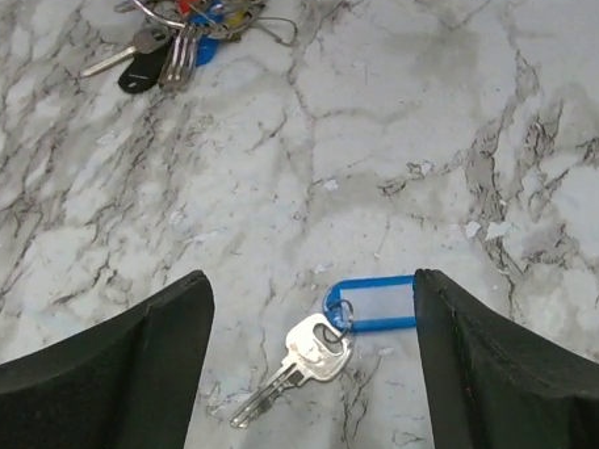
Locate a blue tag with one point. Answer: (375, 302)
